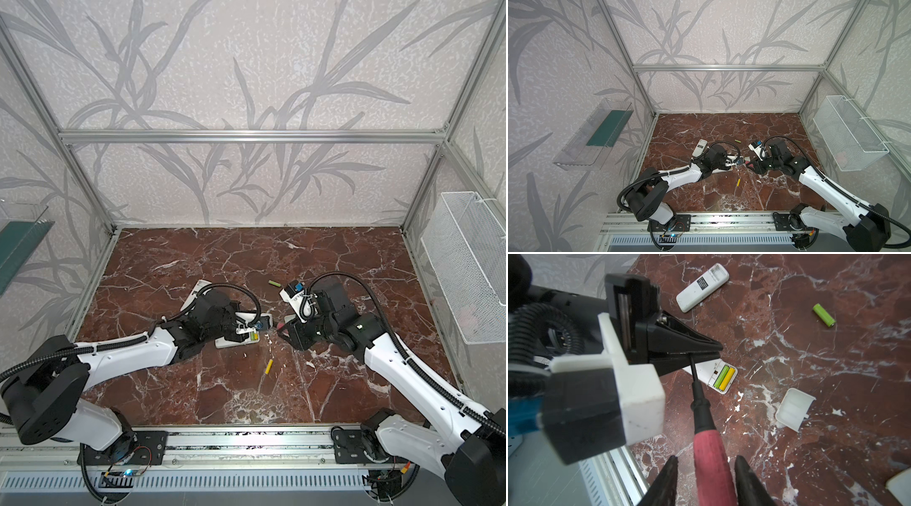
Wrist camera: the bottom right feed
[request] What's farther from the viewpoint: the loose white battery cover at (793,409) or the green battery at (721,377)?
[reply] the green battery
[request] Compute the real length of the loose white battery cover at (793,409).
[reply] 5.7cm
